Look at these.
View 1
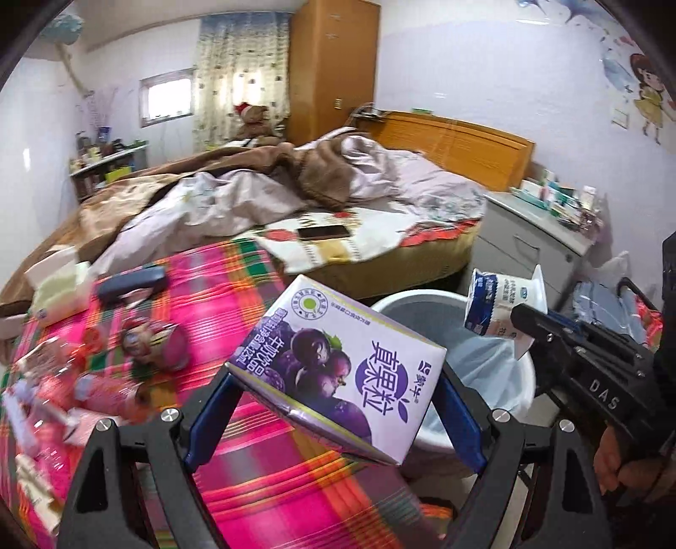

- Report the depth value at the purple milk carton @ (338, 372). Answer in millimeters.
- The purple milk carton @ (338, 372) sits about 85 millimetres away.
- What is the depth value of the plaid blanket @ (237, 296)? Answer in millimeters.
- The plaid blanket @ (237, 296) sits about 344 millimetres away.
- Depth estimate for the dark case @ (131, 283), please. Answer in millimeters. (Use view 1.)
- Around 312 millimetres.
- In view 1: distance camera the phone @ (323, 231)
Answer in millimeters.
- Looks like 769 millimetres.
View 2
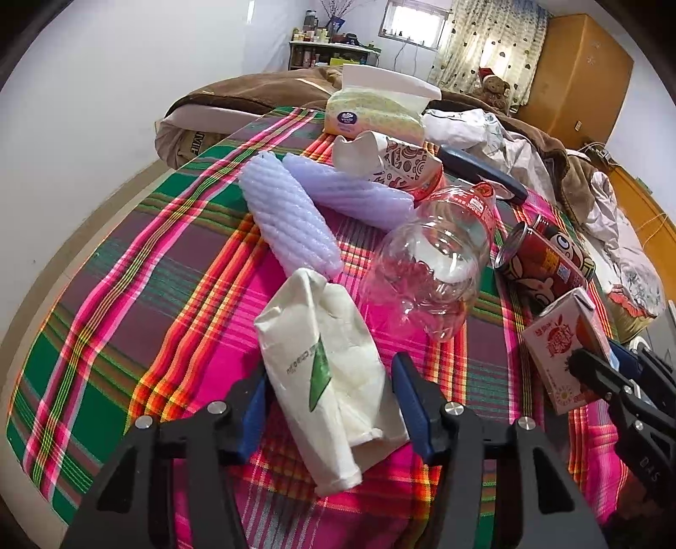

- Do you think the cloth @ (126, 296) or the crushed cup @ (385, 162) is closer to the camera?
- The cloth is closer to the camera.
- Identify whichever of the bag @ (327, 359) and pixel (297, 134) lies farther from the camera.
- I think pixel (297, 134).
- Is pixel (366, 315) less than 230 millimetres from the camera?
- Yes.
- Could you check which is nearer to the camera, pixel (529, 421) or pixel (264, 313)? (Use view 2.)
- Pixel (529, 421) sits closer.
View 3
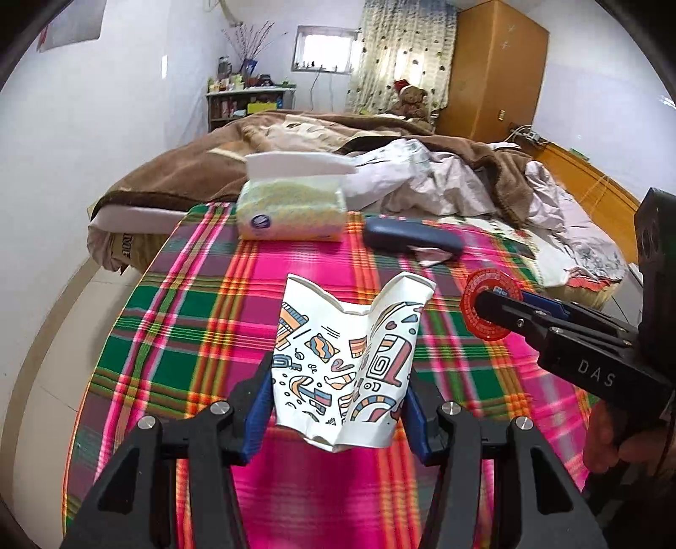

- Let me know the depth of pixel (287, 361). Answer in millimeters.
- Maybe 107 millimetres.
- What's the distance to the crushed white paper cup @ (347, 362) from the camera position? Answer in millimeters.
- It's about 114 millimetres away.
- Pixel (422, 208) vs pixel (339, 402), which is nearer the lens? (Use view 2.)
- It's pixel (339, 402).
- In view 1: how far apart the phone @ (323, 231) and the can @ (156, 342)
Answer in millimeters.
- About 621 millimetres.
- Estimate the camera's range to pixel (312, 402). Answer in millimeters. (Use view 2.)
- The depth is 83 millimetres.
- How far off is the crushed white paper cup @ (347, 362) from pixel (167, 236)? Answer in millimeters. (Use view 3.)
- I get 525 millimetres.
